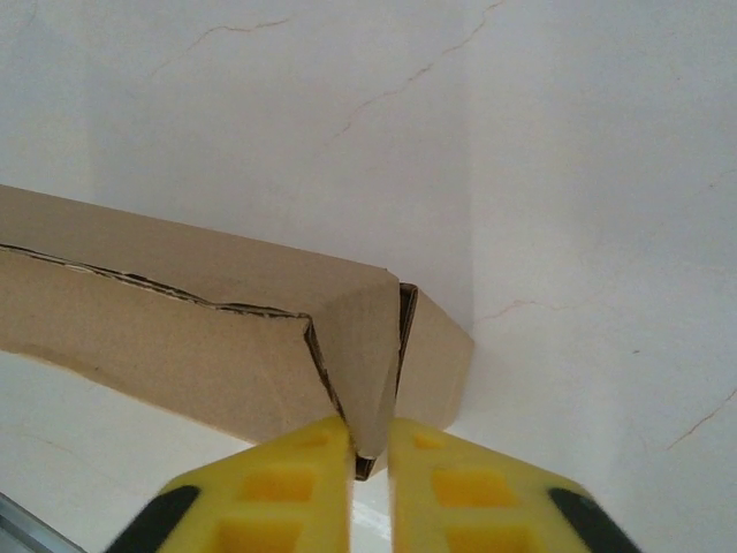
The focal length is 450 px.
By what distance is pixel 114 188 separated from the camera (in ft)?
1.22

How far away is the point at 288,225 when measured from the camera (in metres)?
0.32

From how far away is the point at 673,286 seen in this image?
0.24 meters

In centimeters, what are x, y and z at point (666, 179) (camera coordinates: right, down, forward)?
(16.5, -5.4, 24.6)

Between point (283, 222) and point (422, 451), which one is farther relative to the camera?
point (283, 222)

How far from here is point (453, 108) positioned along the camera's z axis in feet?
0.95

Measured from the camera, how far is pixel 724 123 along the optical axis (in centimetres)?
24.1

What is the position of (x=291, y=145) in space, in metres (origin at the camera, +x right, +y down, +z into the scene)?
(-0.053, -0.094, 0.324)

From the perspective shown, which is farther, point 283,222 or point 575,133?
point 283,222

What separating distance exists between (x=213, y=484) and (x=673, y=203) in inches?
10.60

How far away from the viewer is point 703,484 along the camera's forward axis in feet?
0.72

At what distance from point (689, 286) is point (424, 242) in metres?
0.14

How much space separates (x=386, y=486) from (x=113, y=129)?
0.36m

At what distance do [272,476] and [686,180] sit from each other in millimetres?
269

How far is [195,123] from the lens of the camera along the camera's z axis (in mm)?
355

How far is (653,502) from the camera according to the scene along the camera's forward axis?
0.739ft

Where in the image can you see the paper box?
(174, 328)

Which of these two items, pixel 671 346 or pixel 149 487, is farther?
pixel 149 487
